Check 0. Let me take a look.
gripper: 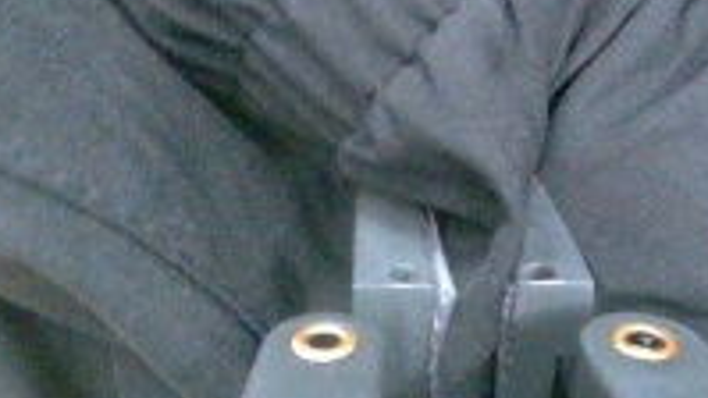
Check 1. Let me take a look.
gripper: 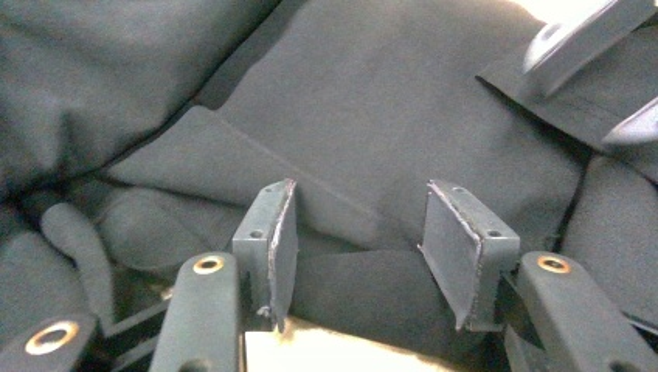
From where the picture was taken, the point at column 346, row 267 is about 10 cm away.
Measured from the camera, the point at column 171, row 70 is 12 cm away.
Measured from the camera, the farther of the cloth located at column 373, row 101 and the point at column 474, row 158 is the cloth located at column 373, row 101.
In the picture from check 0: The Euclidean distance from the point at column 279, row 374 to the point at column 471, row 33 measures 5 cm.
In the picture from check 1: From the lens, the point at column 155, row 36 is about 12 cm away.
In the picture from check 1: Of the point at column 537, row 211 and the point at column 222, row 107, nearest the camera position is the point at column 537, row 211.
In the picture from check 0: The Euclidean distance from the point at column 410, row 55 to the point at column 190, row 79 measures 3 cm.
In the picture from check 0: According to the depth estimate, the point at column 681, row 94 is 12 cm from the camera.
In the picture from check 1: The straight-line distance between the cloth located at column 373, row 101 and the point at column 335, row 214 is 6 cm.
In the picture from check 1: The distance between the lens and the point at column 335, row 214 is 10 cm.
